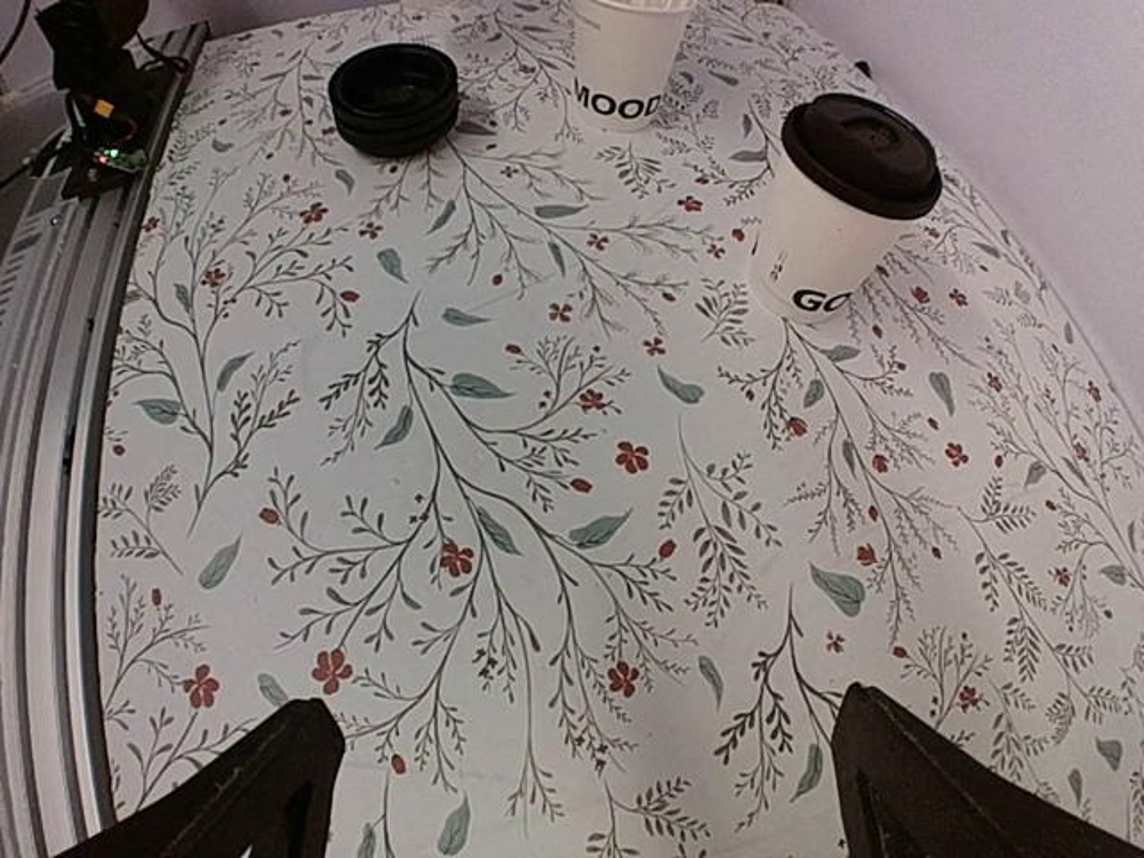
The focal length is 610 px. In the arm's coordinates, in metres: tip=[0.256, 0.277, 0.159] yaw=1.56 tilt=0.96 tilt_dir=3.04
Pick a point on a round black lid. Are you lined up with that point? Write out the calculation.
Round black lid: pixel (864, 152)
Where the gripper would land if it went straight down: (538, 740)
Error right in the picture ≈ 0.143 m
Error up in the picture ≈ 0.229 m
Picture right, in the arm's axes = (cos(yaw), sin(yaw)) = (cos(1.56), sin(1.56)) = (0.011, 1.000)
Picture up, in the arm's axes = (-sin(yaw), cos(yaw)) = (-1.000, 0.011)
Move = error right × picture right + error up × picture up = 0.143 × (0.011, 1.000) + 0.229 × (-1.000, 0.011) = (-0.227, 0.146) m
New position = tip + move = (0.256, 0.277) + (-0.227, 0.146) = (0.029, 0.423) m
Distance to move = √((-0.227)² + 0.146²) = 0.270 m
Lined up (within 0.02 m)? 0.270 ≥ 0.02, so no
